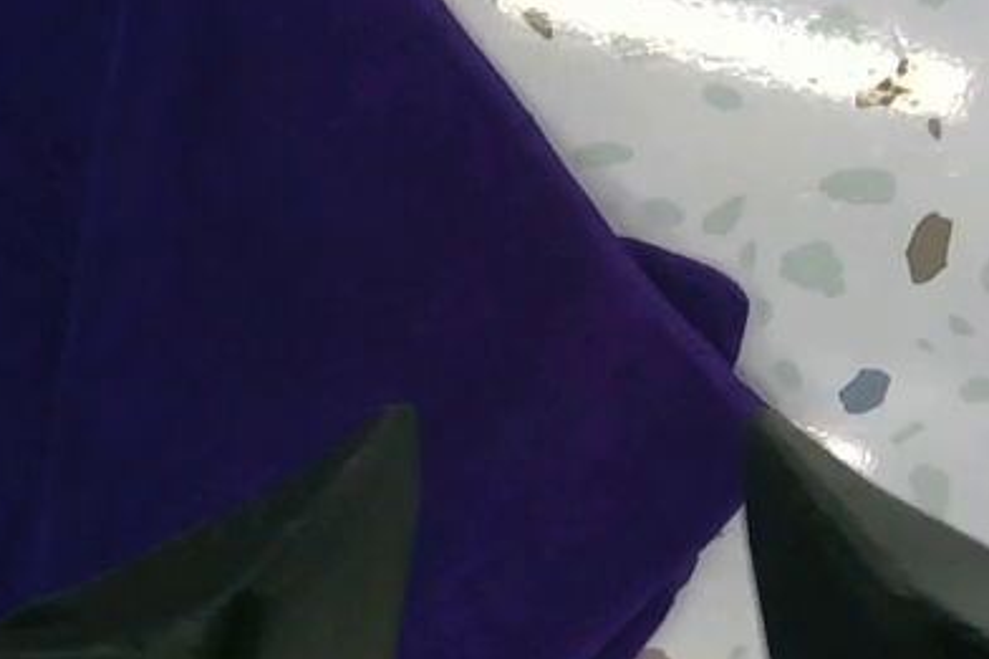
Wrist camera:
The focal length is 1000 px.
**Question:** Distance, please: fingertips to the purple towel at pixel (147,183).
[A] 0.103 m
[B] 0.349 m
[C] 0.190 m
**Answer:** C

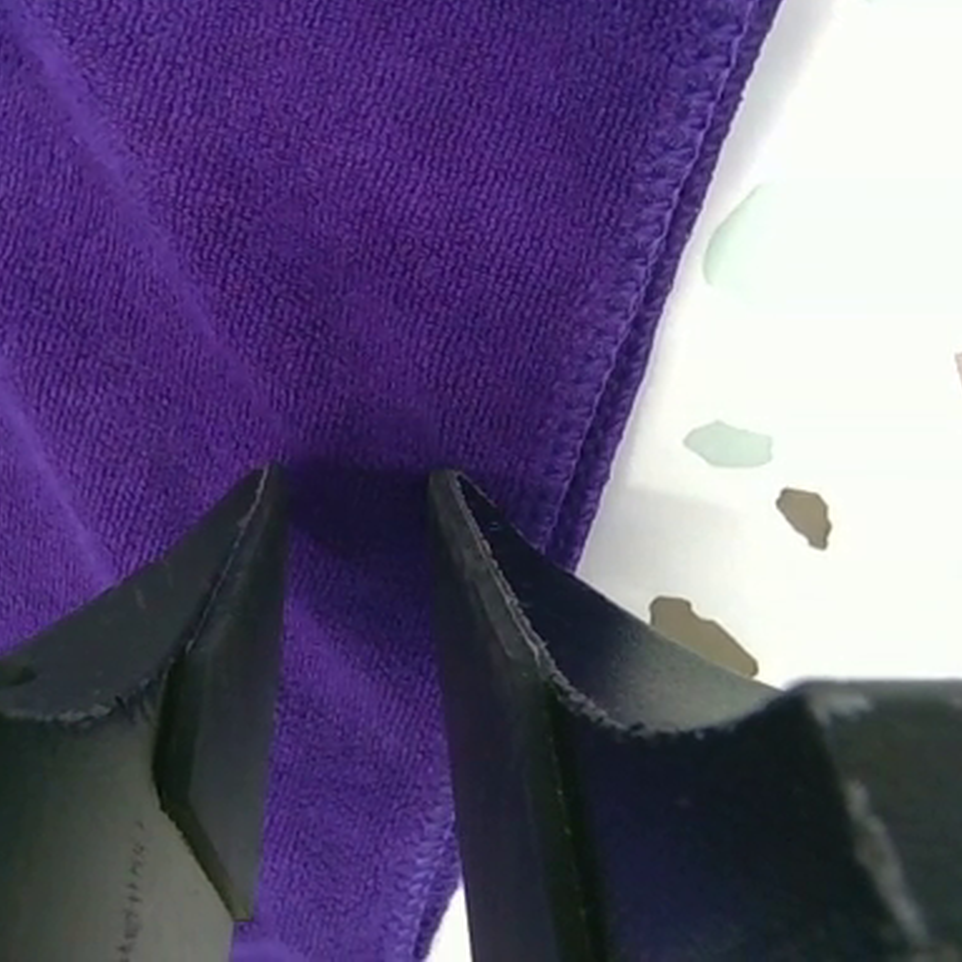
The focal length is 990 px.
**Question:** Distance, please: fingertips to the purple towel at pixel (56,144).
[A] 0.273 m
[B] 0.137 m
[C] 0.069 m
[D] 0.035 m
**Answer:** C

